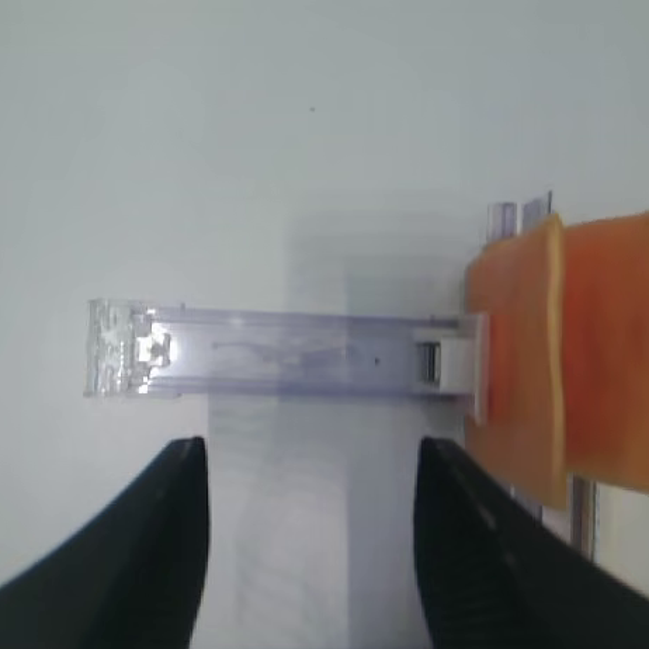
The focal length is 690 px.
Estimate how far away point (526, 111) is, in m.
0.30
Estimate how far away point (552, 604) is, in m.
0.07
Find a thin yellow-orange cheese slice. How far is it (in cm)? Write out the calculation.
Position in the image: (514, 281)
Opposite edges: (513, 238), (515, 485)
Size in pixels = √((515 - 513)² + (485 - 238)²) = 247 px
Actual size ≈ 8.1 cm
Distance = focal length · actual size / size in pixels = 690 · 8.1 / 247 = 22.6 cm
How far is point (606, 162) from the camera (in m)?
0.30
